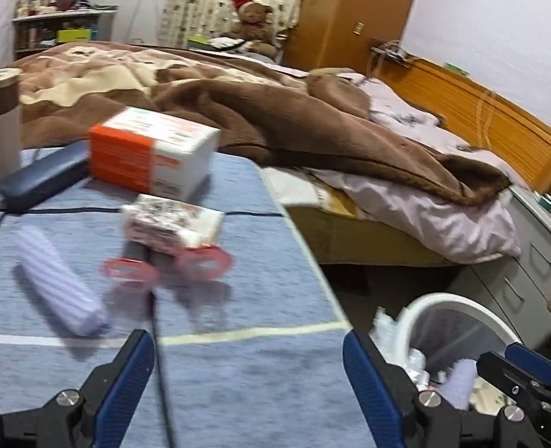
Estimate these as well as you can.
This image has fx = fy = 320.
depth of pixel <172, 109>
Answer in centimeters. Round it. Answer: 69
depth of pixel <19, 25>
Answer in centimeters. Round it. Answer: 139
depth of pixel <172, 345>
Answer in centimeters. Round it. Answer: 20
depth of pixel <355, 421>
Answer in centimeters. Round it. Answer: 19
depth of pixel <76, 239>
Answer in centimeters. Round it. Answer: 25
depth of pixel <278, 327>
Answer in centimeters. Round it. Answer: 24
